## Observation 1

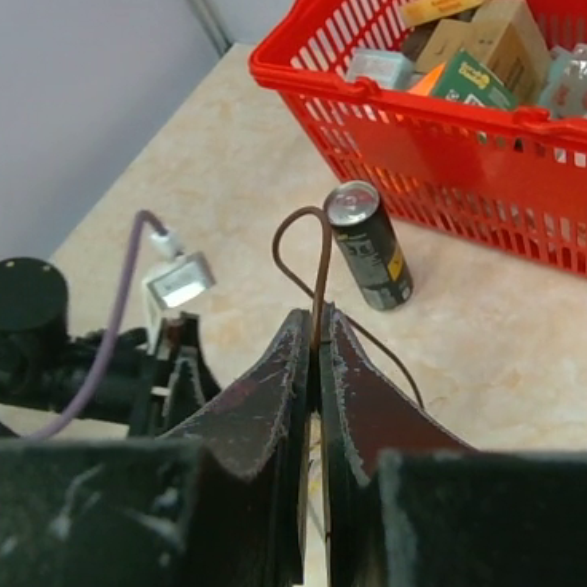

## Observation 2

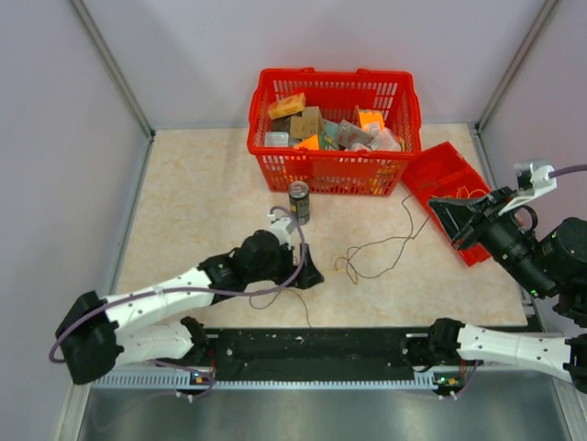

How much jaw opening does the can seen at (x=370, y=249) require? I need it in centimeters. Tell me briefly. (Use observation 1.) Around 5.3 cm across.
